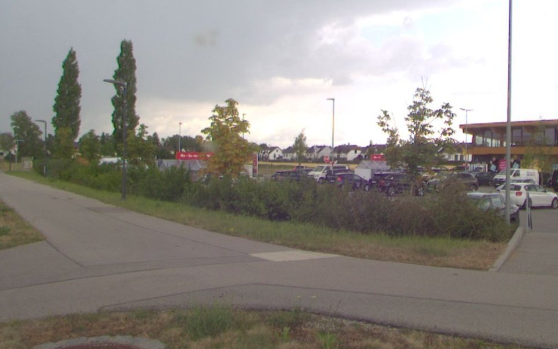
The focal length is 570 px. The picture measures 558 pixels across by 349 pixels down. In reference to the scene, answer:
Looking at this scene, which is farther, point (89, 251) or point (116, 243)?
point (116, 243)

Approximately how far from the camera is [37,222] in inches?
513

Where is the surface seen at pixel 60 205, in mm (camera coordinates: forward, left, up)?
(18643, 6705, -894)

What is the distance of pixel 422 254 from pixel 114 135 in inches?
3030

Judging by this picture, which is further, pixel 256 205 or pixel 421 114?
pixel 256 205

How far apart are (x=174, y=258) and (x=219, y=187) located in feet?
44.9

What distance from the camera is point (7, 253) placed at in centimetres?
891

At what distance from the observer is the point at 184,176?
3147 cm

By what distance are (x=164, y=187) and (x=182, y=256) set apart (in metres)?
18.8

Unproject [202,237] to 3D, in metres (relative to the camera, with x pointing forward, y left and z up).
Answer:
(10.87, 1.40, -1.12)

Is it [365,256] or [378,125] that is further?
[378,125]

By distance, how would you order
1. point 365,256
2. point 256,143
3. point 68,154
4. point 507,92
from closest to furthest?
point 365,256 → point 507,92 → point 256,143 → point 68,154

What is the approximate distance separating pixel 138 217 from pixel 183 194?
10949 millimetres

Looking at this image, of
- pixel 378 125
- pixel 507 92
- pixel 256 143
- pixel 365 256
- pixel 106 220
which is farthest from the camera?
pixel 256 143

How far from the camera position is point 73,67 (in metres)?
78.5

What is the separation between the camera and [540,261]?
28.7 feet

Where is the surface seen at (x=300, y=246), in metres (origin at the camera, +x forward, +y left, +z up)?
(9.82, -0.38, -1.19)

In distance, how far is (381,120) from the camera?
15653 mm

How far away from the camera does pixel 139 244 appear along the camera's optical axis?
9.84 meters

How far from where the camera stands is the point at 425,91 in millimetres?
15963

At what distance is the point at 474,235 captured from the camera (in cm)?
1081

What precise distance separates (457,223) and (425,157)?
15.1 ft

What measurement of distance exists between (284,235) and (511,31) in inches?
430
